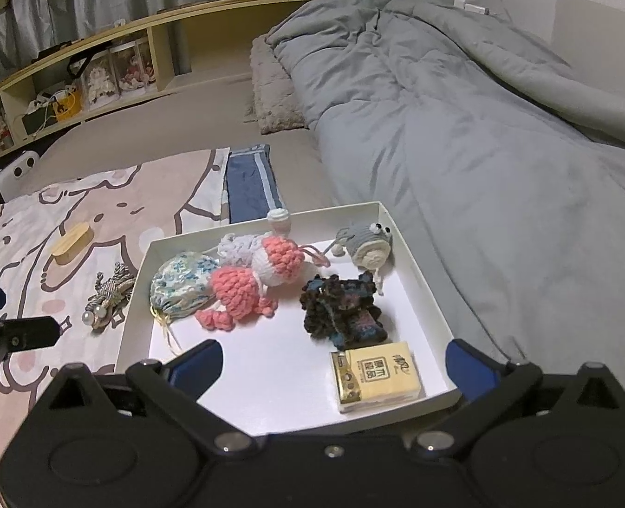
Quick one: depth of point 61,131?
1059 mm
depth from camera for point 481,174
336 mm
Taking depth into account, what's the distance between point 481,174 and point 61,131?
1463 mm
